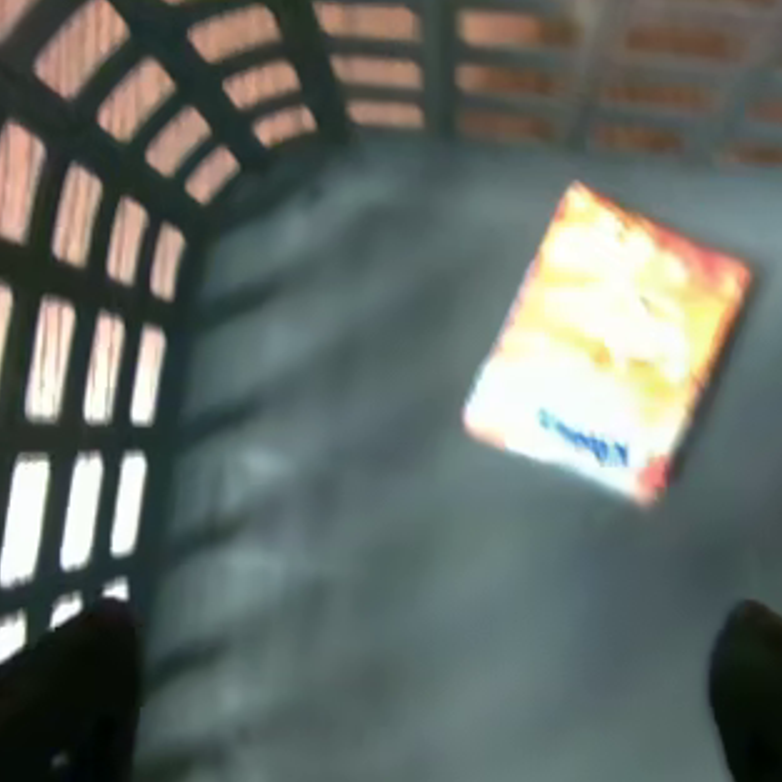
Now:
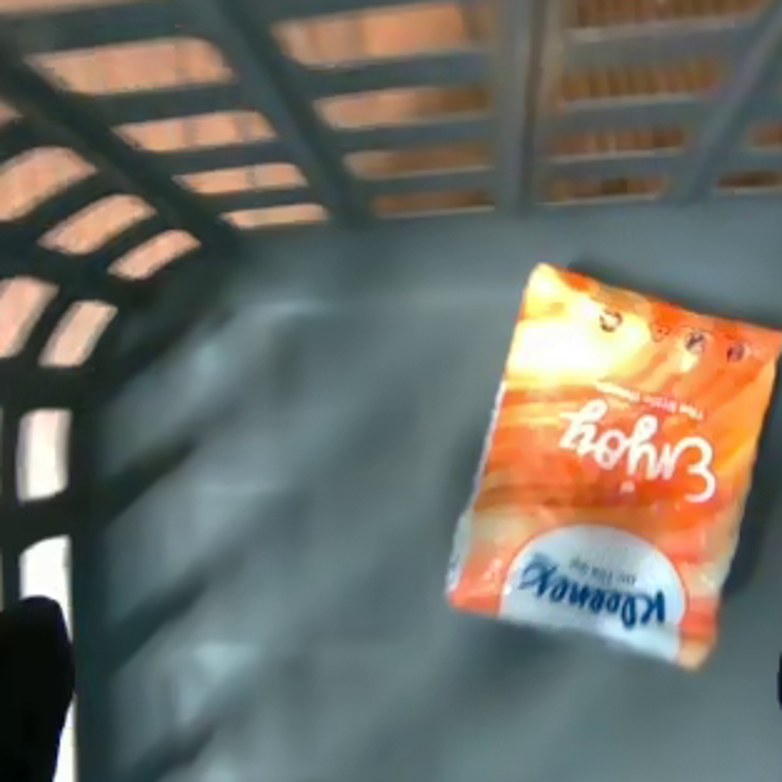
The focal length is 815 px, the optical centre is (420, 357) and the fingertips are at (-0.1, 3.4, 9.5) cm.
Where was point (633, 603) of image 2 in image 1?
[606, 448]
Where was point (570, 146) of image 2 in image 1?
[619, 95]
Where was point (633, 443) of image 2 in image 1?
[628, 329]
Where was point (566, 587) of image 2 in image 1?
[559, 428]
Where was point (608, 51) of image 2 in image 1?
[664, 17]
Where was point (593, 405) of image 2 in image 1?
[602, 295]
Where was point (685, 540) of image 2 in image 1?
[653, 409]
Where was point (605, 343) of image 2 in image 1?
[618, 250]
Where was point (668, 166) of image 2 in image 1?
[687, 127]
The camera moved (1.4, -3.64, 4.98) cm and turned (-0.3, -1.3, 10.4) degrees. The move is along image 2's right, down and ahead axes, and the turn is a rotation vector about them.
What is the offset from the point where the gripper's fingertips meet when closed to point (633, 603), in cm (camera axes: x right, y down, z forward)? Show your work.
Match in image 1: (606, 448)
Lens distortion: small
Without the rotation = (606, 448) rotated by (0.3, 1.3, -10.4) degrees = (638, 407)
Disparity in y = 407 - 603 = -196 px
Pixels from centre = 407 - 357 = 50 px
Depth = (focal length * move down - pixels from centre * move ahead) / disparity = (815 * (-3.64) - 50 * 4.98) / (-196) = (-2966.6 - 249) / (-196) = -3215.6 / (-196) = 16.4 cm
Right of the camera = (x - centre x) * depth / focal length = (633 - 420) * 16.4 / 815 = 4.3 cm
Down from the camera = (y - centre y) * depth / focal length = (603 - 357) * 16.4 / 815 = 5.0 cm
From the fingertips = (right, down, depth) - fingertips = (4.3, 5.0, 16.4) - (-0.1, 3.4, 9.5) = (4.4, 1.6, 6.9) cm
Would closing now pinch that exact spot? no
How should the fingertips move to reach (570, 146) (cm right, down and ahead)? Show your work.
Match in image 1: (619, 95)
Lens distortion: small
Without the rotation = (619, 95) rotated by (0.3, 1.3, -10.4) degrees = (588, 55)
Disparity in y = 55 - 146 = -91 px
Pixels from centre = 55 - 357 = -302 px
Depth = (focal length * move down - pixels from centre * move ahead) / disparity = (815 * (-3.64) - (-302) * 4.98) / (-91) = (-2966.6 - (-1503.96)) / (-91) = -1462.64 / (-91) = 16.1 cm
Right of the camera = (x - centre x) * depth / focal length = (570 - 420) * 16.1 / 815 = 3.0 cm
Down from the camera = (y - centre y) * depth / focal length = (146 - 357) * 16.1 / 815 = -4.2 cm
From the fingertips = (right, down, depth) - fingertips = (3.0, -4.2, 16.1) - (-0.1, 3.4, 9.5) = (3.1, -7.6, 6.6) cm
Would closing now pinch that exact spot? no
